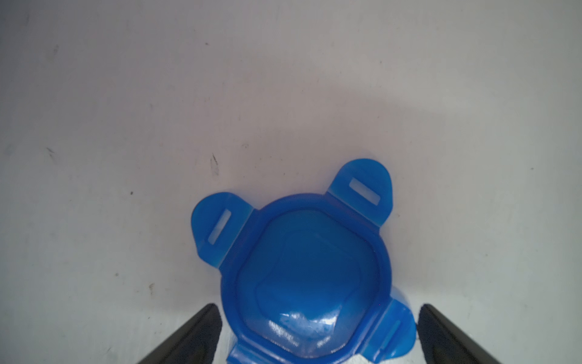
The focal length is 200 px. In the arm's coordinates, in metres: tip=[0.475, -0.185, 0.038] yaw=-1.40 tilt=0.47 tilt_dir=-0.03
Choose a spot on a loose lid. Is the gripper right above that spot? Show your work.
Loose lid: pixel (310, 271)
Where the gripper would land: (307, 304)
Gap right in the image ≈ 0.003 m
Gap up in the image ≈ 0.015 m
Image right, in the arm's axes = (cos(yaw), sin(yaw)) = (cos(-1.40), sin(-1.40)) = (0.170, -0.985)
Image up, in the arm's axes = (-sin(yaw), cos(yaw)) = (0.985, 0.170)
Move = gap right × image right + gap up × image up = 0.003 × (0.170, -0.985) + 0.015 × (0.985, 0.170) = (0.015, 0.000) m
New position = tip + move = (0.475, -0.185) + (0.015, 0.000) = (0.490, -0.185) m
Length of the move = √(0.015² + 0.000²) = 0.015 m
Lined up (within 0.02 m)? 0.015 < 0.02, so yes
